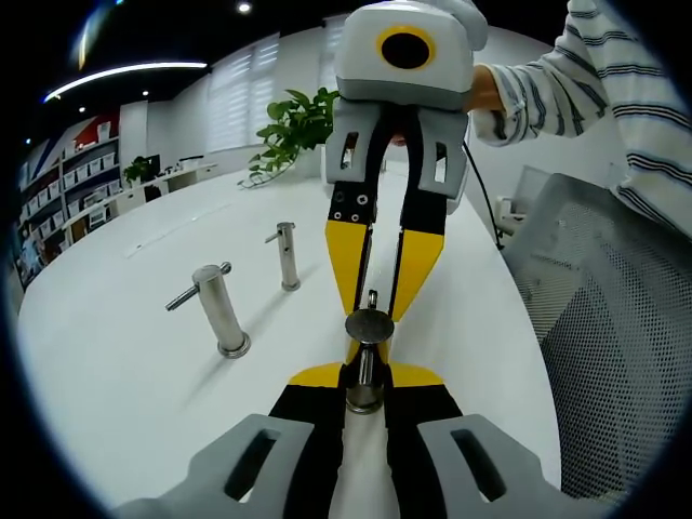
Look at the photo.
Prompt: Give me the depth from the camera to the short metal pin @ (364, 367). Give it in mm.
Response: Close to 88 millimetres.

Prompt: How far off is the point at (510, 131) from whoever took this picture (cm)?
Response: Approximately 16.6 centimetres.

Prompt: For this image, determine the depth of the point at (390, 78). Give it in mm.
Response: The camera is 92 millimetres from the point at (390, 78).

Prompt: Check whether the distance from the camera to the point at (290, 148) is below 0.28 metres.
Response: no

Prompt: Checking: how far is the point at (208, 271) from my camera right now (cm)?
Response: The depth is 11.3 centimetres.

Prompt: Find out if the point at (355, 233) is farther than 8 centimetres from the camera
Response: yes

